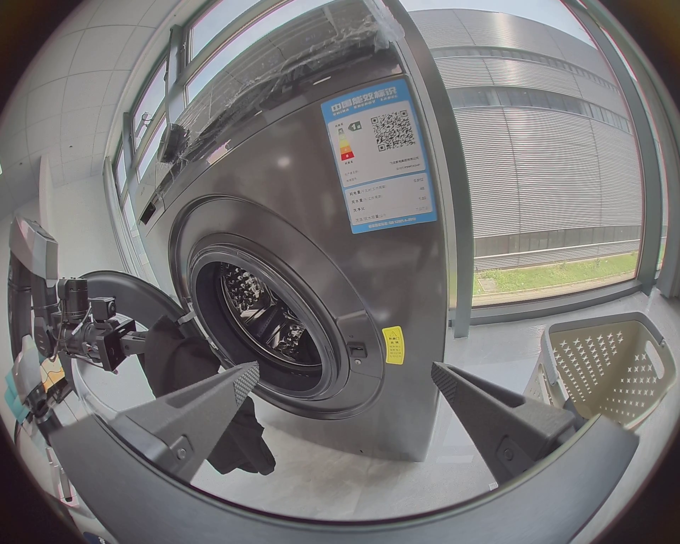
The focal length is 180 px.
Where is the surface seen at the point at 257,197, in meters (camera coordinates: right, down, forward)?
(-0.082, -0.073, 0.165)

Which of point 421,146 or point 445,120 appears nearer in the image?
point 421,146

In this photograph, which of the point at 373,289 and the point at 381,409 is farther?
the point at 381,409

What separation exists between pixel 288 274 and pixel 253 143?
139 mm

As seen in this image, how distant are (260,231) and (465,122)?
78.8 centimetres

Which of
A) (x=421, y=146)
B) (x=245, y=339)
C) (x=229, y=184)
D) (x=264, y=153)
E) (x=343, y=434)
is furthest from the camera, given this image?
(x=245, y=339)

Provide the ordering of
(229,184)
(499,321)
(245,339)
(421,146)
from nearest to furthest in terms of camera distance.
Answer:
(421,146), (229,184), (245,339), (499,321)

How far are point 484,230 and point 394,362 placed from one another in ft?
2.369

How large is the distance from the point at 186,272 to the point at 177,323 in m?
0.128

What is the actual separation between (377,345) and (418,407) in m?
0.133

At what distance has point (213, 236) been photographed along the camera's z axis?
22.2 cm

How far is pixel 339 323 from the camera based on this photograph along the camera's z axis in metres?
0.204

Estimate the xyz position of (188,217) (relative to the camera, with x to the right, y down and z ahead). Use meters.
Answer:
(-0.227, -0.081, 0.221)

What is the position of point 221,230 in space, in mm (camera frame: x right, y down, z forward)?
(-154, -53, 211)

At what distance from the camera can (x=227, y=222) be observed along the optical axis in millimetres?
200

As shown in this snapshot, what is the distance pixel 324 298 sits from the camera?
196 millimetres

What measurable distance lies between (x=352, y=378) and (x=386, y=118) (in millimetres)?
291

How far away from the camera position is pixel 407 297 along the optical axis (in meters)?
0.155

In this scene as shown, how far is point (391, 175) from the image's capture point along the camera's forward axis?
0.121 metres

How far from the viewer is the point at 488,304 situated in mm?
734

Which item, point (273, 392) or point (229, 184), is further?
point (273, 392)

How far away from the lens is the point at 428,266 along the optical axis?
0.138 meters

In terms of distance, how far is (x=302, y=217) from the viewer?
15.8 cm
